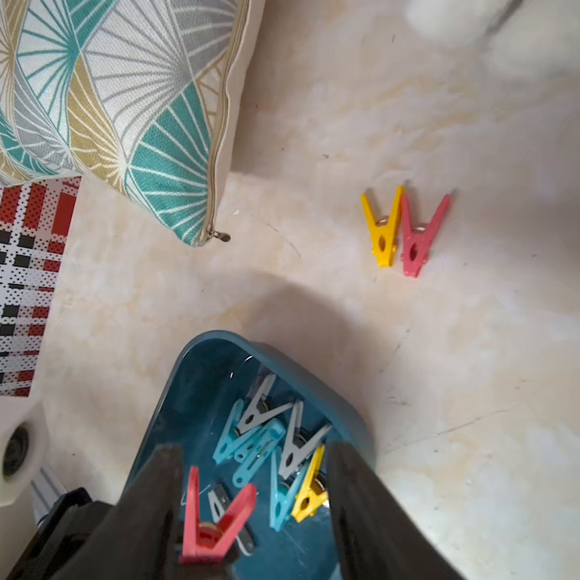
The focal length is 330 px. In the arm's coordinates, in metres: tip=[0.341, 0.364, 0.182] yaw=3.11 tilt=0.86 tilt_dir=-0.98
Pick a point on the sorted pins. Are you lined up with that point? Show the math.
Sorted pins: pixel (285, 451)
Going straight down, the gripper lands at: (390, 406)
Gap right in the image ≈ -0.076 m
Gap up in the image ≈ -0.036 m
Image right, in the arm's axes = (cos(yaw), sin(yaw)) = (cos(3.11), sin(3.11)) = (-1.000, 0.032)
Image up, in the arm's axes = (-sin(yaw), cos(yaw)) = (-0.032, -1.000)
Move = gap right * image right + gap up * image up = -0.076 * (-1.000, 0.032) + (-0.036) * (-0.032, -1.000) = (0.077, 0.034) m
New position = tip + move = (0.341, 0.364) + (0.077, 0.034) = (0.418, 0.398) m
Length of the move = sqrt(0.077^2 + 0.034^2) = 0.084 m
Lined up (within 0.02 m)? 0.084 >= 0.02, so no
